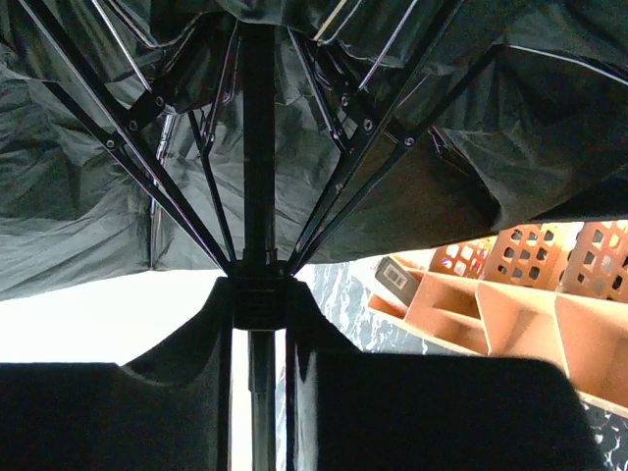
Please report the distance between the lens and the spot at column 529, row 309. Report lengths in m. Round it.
0.43
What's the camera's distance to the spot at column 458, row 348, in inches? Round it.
19
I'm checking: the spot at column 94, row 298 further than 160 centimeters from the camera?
no
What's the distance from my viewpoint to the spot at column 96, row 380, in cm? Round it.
3
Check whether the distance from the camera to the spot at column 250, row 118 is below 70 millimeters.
no
